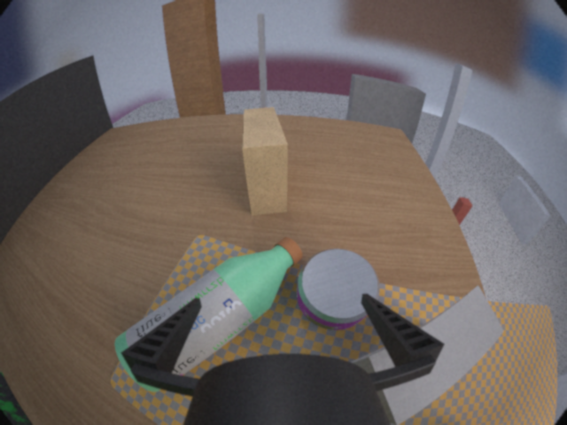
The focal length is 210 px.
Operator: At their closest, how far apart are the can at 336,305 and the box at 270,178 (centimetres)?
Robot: 10.0
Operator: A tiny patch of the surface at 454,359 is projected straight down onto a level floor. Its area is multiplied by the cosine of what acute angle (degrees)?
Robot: 0
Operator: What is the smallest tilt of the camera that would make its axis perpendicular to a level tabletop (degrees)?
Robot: 45
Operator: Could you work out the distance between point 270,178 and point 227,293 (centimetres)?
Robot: 15.7
